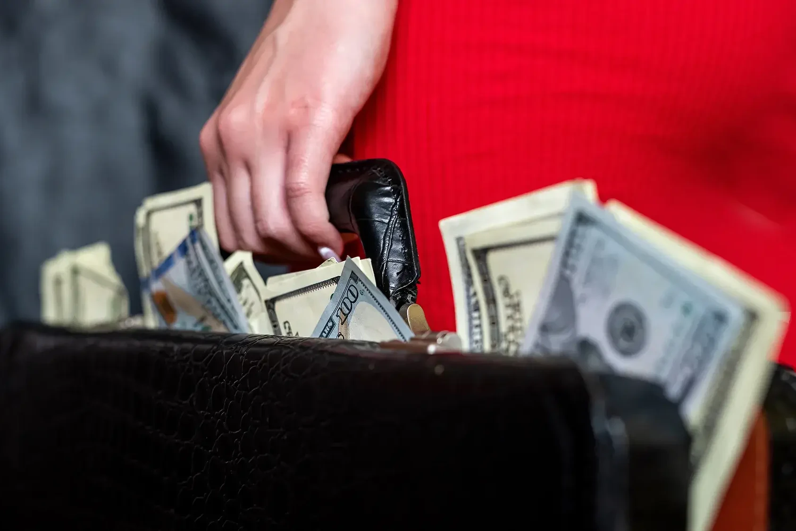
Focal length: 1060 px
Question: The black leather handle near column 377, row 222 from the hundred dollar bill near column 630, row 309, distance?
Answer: 0.140 metres.

